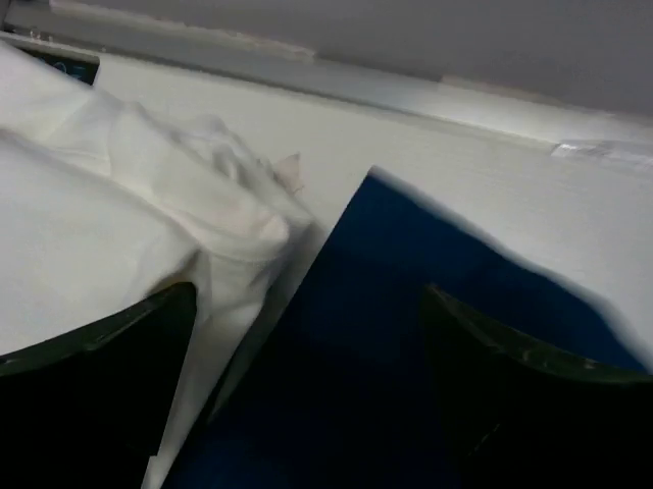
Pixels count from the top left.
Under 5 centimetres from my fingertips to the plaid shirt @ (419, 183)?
I can't find the plaid shirt in this picture.

How much left-right adjustment before the fingers are lined up with the rumpled white cloth shirt @ (102, 223)? Answer in a sentence.
For the fingers to line up with the rumpled white cloth shirt @ (102, 223), the hand should shift 8.3 centimetres left.

